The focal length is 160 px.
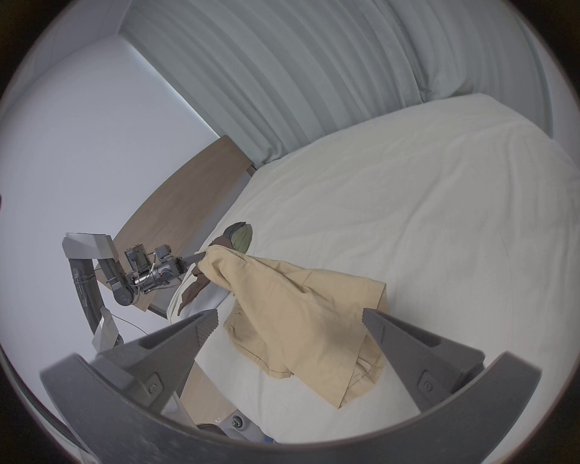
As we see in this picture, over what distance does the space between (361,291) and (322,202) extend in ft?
1.153

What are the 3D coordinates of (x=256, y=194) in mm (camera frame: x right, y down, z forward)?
(-211, -244, 985)

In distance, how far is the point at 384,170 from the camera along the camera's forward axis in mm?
442

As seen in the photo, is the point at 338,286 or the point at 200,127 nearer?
the point at 338,286

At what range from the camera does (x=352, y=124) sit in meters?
0.942

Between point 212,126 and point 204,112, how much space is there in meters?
0.152

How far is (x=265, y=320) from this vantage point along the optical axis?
27.5cm

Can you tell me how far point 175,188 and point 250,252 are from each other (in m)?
0.818

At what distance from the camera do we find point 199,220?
103.8 centimetres

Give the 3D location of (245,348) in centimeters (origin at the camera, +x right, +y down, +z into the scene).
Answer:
(-10.7, 27.9, 31.8)

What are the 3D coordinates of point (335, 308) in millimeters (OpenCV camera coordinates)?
(75, 123, 233)

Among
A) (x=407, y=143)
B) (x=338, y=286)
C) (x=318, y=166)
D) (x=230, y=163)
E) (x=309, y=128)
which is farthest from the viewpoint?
(x=230, y=163)

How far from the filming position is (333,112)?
913 millimetres

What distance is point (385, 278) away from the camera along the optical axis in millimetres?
256

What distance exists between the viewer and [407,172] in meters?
0.375

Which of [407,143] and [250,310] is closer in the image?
[250,310]

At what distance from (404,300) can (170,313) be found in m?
1.037

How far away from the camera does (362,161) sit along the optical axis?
55.3 cm

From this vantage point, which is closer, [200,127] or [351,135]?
[351,135]

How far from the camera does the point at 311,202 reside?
565 millimetres

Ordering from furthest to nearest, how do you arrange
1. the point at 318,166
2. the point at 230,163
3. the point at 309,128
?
1. the point at 230,163
2. the point at 309,128
3. the point at 318,166

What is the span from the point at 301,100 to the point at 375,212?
3.488 feet

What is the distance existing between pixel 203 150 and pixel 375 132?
1251mm
